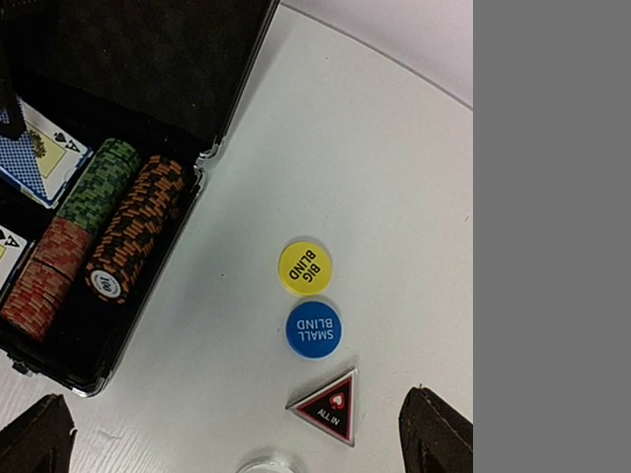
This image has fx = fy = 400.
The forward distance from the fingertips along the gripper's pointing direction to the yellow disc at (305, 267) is 9 inches.
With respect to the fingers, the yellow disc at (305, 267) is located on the right.
